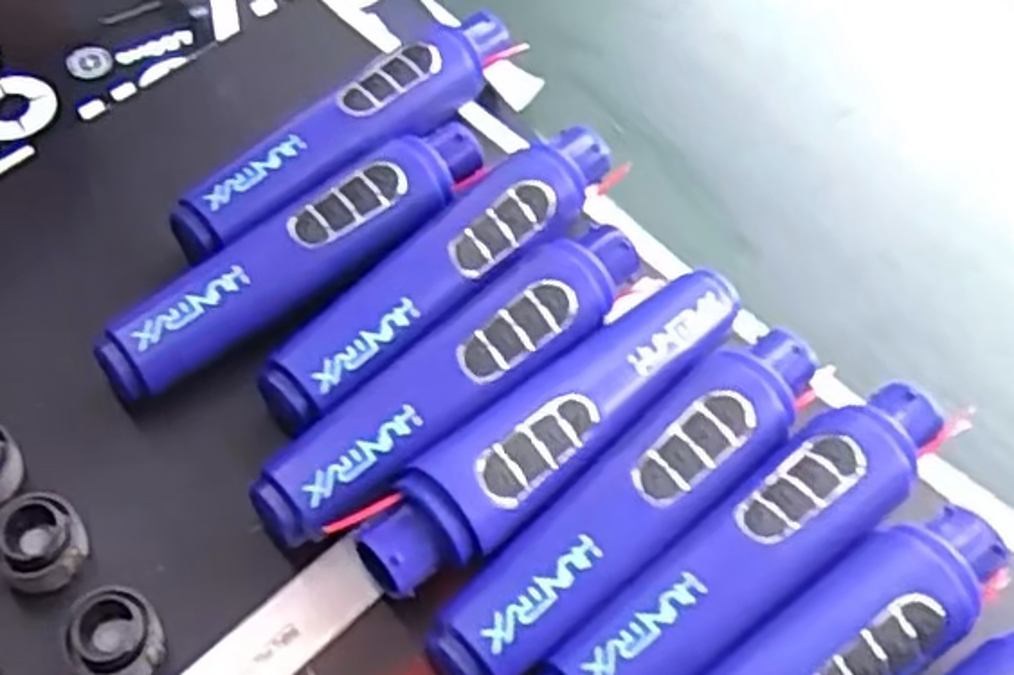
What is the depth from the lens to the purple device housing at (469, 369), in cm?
39.8
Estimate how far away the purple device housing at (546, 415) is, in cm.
38.8
